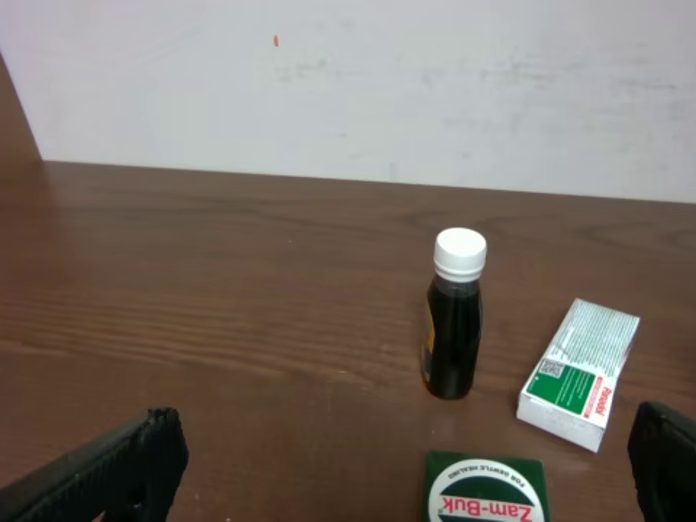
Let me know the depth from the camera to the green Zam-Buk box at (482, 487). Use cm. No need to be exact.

24 cm

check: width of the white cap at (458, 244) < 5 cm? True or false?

True

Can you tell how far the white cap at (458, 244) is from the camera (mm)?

267 mm

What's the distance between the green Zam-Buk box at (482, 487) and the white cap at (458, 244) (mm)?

128 mm

